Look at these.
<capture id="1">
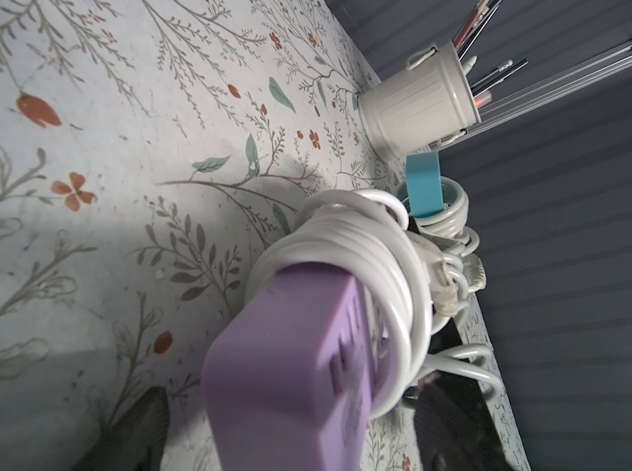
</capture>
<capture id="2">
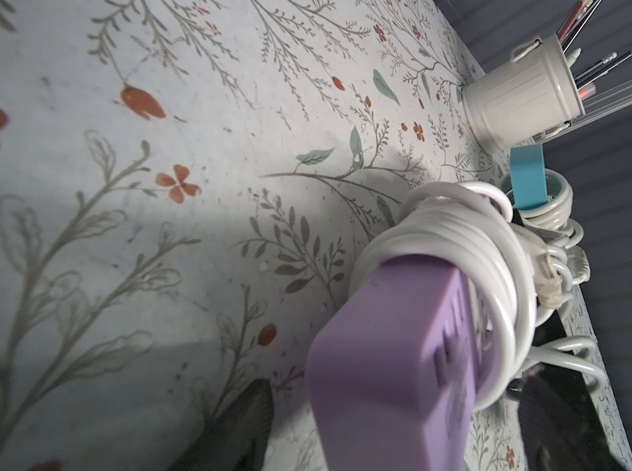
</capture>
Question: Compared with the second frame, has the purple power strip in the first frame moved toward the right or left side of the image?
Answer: left

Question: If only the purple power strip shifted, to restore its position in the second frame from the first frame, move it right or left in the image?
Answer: right

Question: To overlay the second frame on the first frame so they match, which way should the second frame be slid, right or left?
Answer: left

